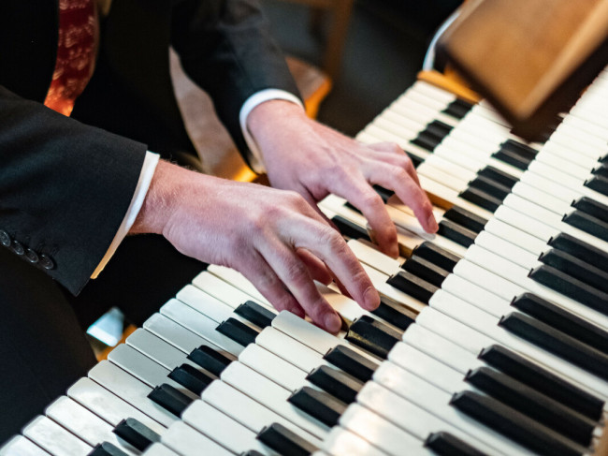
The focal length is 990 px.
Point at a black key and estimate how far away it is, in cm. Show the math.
Position in the image: (533, 404)
Opposite edges: (470, 371), (591, 434)
Size in the image = √((591 − 470)² + (434 − 371)²) = 136 px
Real size ≈ 7.2 cm
Depth = focal length × real size / size in the image = 990 × 7.2 / 136 = 52.4 cm
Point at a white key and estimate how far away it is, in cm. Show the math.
Position in the image: (249, 410)
Opposite edges: (205, 389), (320, 443)
Size in the image = √((320 − 205)² + (443 − 389)²) = 127 px
Real size ≈ 6.7 cm
Depth = focal length × real size / size in the image = 990 × 6.7 / 127 = 52.2 cm
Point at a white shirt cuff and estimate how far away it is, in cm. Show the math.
Position in the image: (132, 208)
Opposite edges: (95, 278), (157, 154)
Size in the image = √((157 − 95)² + (278 − 154)²) = 139 px
Real size ≈ 8.5 cm
Depth = focal length × real size / size in the image = 990 × 8.5 / 139 = 60.5 cm
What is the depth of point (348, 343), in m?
0.57
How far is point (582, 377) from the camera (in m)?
0.54
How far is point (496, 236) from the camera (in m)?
0.61
